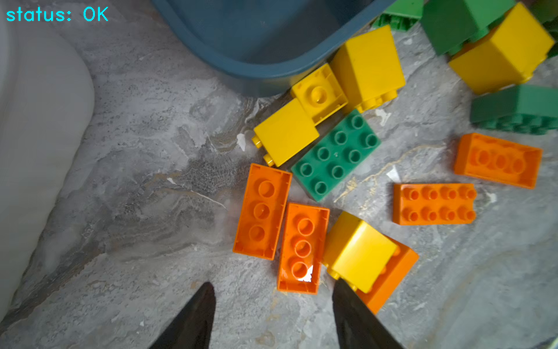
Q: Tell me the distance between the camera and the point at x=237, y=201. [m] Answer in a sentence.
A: Looking through the camera, the point at x=237, y=201 is about 0.159m away.
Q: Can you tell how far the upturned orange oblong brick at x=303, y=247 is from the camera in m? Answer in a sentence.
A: The depth of the upturned orange oblong brick at x=303, y=247 is 0.157m.
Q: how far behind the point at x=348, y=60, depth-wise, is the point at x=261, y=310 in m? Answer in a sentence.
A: Relative to the point at x=348, y=60, the point at x=261, y=310 is further back by 0.033m.
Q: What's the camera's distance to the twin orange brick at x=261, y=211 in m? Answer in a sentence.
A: The twin orange brick at x=261, y=211 lies at roughly 0.150m from the camera.
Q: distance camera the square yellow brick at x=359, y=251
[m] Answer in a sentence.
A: From the look of it, the square yellow brick at x=359, y=251 is 0.137m from the camera.
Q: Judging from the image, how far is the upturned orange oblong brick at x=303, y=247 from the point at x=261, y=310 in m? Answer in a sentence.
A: The point at x=261, y=310 lies at a distance from the upturned orange oblong brick at x=303, y=247 of about 0.062m.
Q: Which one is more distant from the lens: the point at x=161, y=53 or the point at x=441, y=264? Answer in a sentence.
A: Between the point at x=441, y=264 and the point at x=161, y=53, the one that lies farther from the camera is the point at x=441, y=264.
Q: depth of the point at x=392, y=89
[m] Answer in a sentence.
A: Measured from the camera, the point at x=392, y=89 is 0.133m away.
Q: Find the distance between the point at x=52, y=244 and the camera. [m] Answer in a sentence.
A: From the look of it, the point at x=52, y=244 is 0.150m from the camera.
